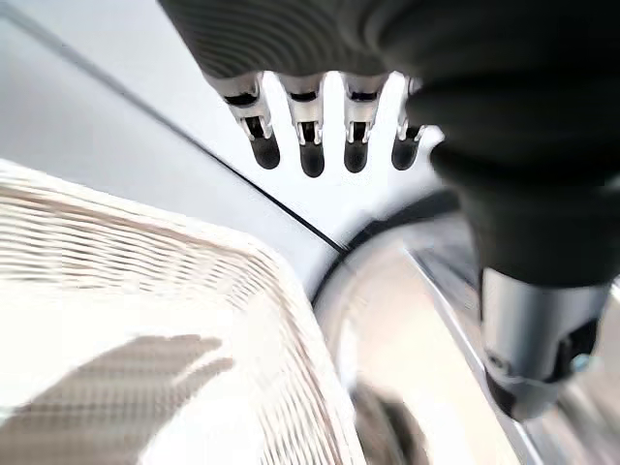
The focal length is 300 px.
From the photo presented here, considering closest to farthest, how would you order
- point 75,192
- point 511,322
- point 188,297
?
1. point 511,322
2. point 75,192
3. point 188,297

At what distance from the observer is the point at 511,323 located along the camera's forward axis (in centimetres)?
7.1

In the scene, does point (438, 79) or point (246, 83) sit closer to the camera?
point (438, 79)

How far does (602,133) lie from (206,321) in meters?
0.25

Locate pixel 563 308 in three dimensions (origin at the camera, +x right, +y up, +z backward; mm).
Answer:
(51, -12, -63)

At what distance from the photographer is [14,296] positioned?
187 mm

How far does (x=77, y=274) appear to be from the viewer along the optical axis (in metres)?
0.21

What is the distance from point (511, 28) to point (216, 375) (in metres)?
0.24

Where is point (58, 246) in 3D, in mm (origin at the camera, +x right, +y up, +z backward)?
(-171, 2, -201)

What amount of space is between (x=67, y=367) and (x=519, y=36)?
0.788 feet

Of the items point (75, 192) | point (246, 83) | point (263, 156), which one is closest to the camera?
point (246, 83)

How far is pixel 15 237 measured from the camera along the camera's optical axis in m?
0.18

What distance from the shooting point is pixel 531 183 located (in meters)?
0.05

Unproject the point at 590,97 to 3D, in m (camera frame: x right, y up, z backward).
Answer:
(0.039, 0.022, -0.043)

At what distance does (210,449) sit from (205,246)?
0.465 feet

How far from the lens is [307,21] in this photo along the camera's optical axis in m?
0.06

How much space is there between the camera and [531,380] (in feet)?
0.25

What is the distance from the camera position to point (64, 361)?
17.7 centimetres

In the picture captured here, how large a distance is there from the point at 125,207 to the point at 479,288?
0.22 metres

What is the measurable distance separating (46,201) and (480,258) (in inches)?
9.19

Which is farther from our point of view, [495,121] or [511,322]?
[511,322]

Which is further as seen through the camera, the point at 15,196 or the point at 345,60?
the point at 15,196

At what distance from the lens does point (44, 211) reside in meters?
0.19
